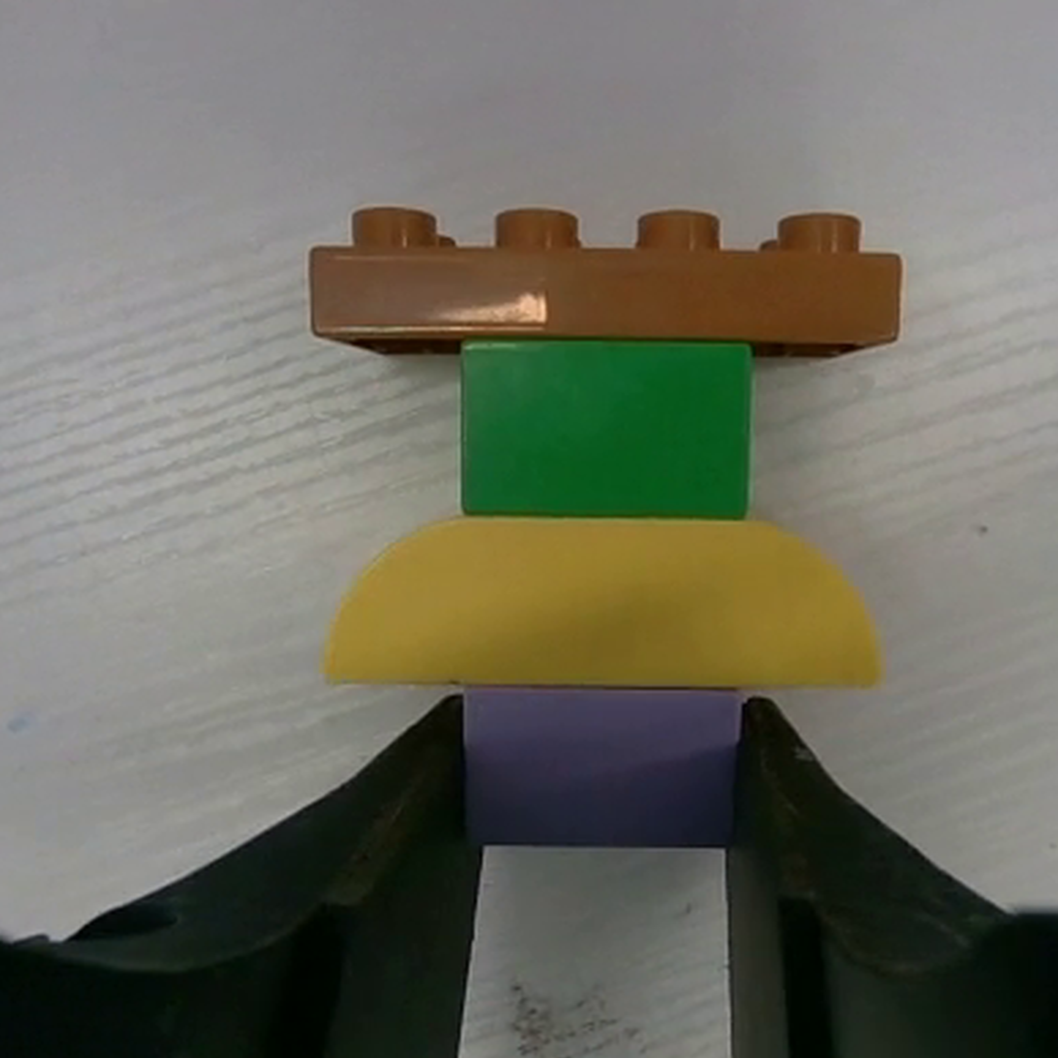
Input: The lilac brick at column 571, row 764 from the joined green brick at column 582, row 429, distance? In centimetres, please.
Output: Roughly 3.8 centimetres.
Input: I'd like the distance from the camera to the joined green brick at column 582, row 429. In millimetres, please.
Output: Roughly 117 millimetres.
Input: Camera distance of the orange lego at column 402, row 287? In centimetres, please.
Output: Roughly 11.4 centimetres.
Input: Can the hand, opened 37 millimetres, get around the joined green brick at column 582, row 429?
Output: Yes.
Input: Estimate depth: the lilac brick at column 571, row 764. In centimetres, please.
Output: Roughly 12.4 centimetres.
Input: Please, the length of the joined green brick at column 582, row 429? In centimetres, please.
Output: Roughly 3.1 centimetres.
